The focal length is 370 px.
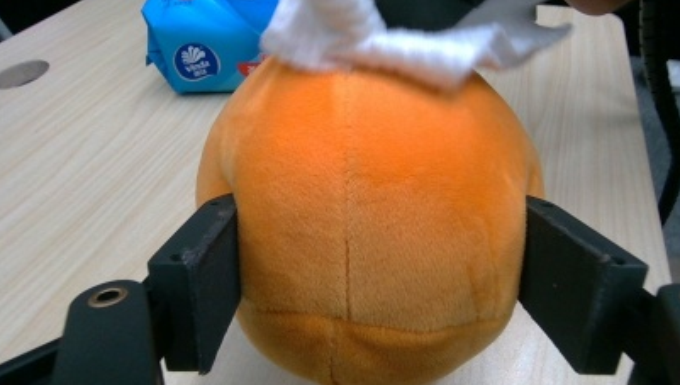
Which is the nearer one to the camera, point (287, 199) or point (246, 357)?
point (287, 199)

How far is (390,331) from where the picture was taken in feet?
0.233

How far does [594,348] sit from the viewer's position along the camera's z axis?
6.8cm

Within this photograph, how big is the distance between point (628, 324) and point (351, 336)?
2.00 inches

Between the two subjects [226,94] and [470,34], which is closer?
[470,34]

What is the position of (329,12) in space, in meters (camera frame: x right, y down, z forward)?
(-0.002, -0.037, 0.076)

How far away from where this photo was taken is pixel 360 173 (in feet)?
0.226

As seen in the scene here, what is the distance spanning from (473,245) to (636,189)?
0.201 m

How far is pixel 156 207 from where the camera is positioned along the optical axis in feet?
0.749

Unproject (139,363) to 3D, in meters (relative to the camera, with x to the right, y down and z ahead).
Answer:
(-0.026, 0.022, 0.048)

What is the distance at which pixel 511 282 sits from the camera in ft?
0.262

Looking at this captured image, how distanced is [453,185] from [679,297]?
42 millimetres

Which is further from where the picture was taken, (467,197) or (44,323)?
(44,323)

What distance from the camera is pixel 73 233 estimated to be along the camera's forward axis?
22.0 centimetres

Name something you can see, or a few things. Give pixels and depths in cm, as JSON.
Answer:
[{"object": "wipe", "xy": [365, 29], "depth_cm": 7.1}]

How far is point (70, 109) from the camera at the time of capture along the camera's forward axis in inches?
12.04

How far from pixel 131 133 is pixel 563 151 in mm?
305

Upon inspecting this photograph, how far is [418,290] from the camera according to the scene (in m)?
0.070
